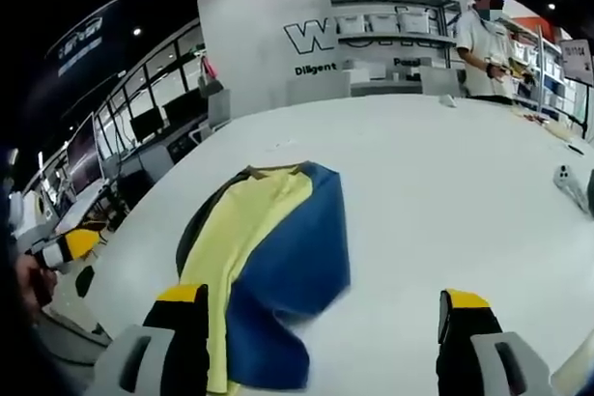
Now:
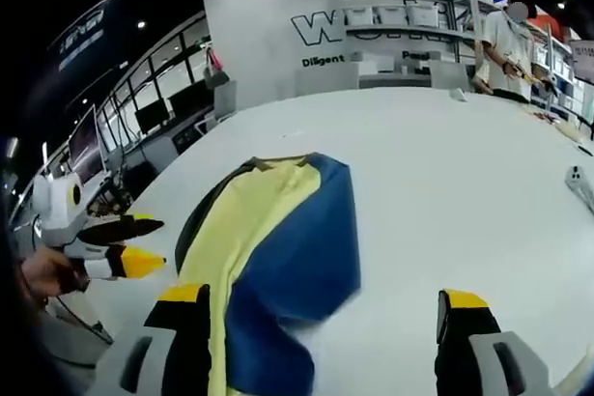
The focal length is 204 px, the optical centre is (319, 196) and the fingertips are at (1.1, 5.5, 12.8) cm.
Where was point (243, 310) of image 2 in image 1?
[242, 308]
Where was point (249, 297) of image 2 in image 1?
[247, 295]
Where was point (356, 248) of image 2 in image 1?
[346, 251]
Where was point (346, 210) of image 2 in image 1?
[336, 215]
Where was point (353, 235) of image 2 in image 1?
[344, 238]
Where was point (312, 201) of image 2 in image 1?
[305, 207]
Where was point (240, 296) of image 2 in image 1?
[239, 294]
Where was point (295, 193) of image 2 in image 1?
[288, 200]
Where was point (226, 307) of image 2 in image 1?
[226, 306]
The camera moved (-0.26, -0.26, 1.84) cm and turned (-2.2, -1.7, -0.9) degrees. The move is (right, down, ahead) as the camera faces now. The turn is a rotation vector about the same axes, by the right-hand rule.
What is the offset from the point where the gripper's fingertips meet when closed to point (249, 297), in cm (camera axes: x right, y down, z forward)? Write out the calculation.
In image 1: (247, 295)
Lens distortion: large, but it mostly cancels out here
Without the rotation = (247, 295) rotated by (2.2, 1.7, 0.9) degrees = (253, 284)
Disparity in y = 284 - 297 = -13 px
Pixels from centre = 284 - 196 = 88 px
Depth = (focal length · move down - pixels from centre · move ahead) / disparity = (204 · (-0.26) - 88 · 1.84) / (-13) = (-53.04 - 161.92) / (-13) = -214.96 / (-13) = 16.5 cm
Right of the camera ≈ -6.4 cm
Down from the camera ≈ 9.3 cm
Offset = (right, down, depth) - fingertips = (-6.4, 9.3, 16.5) - (1.1, 5.5, 12.8) = (-7.5, 3.8, 3.7) cm
Would the fingertips close on that exact spot? no
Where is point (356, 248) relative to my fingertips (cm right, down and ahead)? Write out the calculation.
In image 1: (346, 251)
Lens distortion: small
Without the rotation = (346, 251) rotated by (2.2, 1.7, 0.9) degrees = (351, 243)
Disparity in x = 351 - 356 = -5 px, too small to triangulate
Depth by eye ≈ 21.8 cm
Right of the camera ≈ 4.2 cm
Down from the camera ≈ 5.8 cm
Offset = (right, down, depth) - fingertips = (4.2, 5.8, 21.8) - (1.1, 5.5, 12.8) = (3.1, 0.3, 9.0) cm
Would the fingertips close on that exact spot? no
